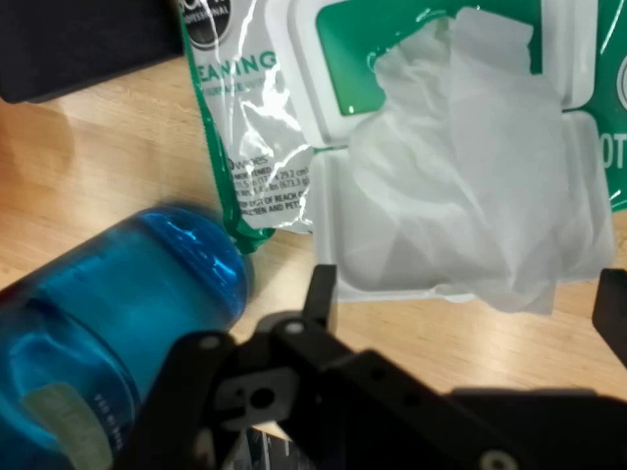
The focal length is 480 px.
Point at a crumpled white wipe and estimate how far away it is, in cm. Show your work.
Pixel: (484, 150)
Edges: (414, 34), (527, 310)
Size in the image = sqrt((527 - 414)^2 + (310 - 34)^2) = 298 px
Physical size ≈ 10.1 cm
Depth = focal length * physical size / size in the image = 480 * 10.1 / 298 = 16.3 cm
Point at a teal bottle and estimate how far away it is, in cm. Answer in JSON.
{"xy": [132, 281], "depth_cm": 22.4}
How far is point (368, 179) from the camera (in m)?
0.174
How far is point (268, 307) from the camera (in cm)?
30.5
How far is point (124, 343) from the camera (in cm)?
20.2
